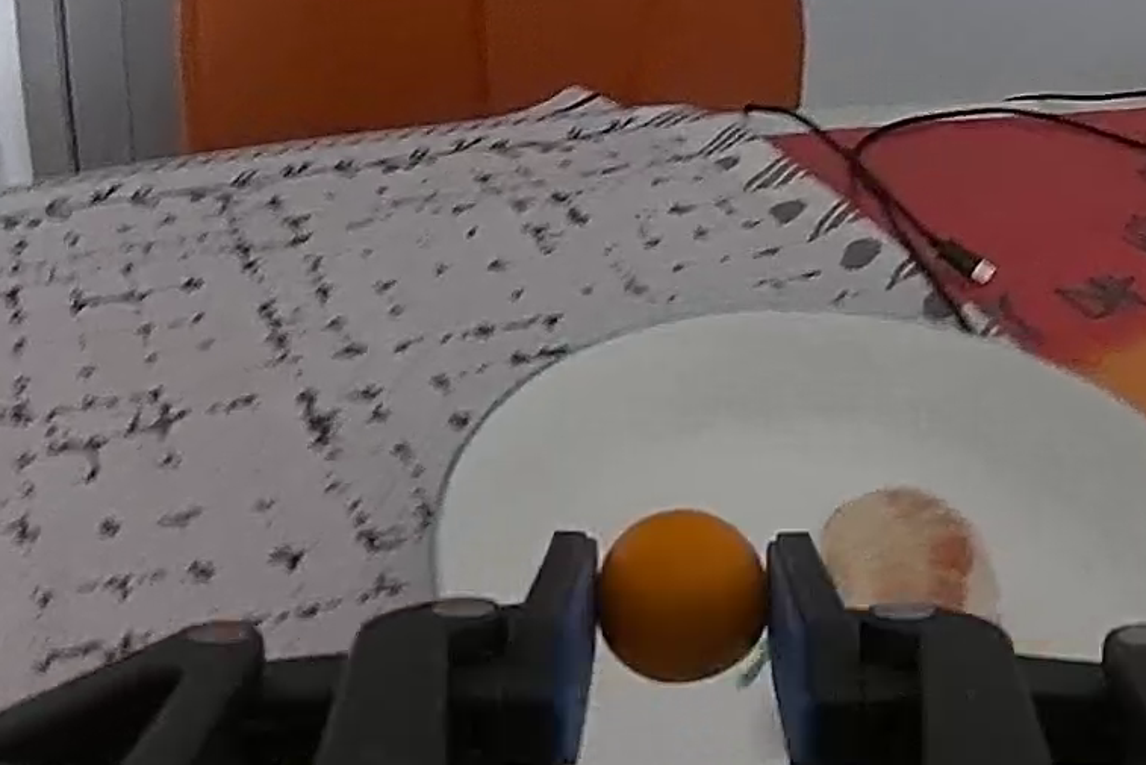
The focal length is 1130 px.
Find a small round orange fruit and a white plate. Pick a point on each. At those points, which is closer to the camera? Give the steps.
Small round orange fruit: at (678, 582), depth ≈ 13.8 cm
White plate: at (754, 418), depth ≈ 31.7 cm
Comparison: 13.8 < 31.7
Closer to the camera: small round orange fruit
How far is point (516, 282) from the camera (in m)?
0.403
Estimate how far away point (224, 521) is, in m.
0.277
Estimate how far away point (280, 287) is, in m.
0.379
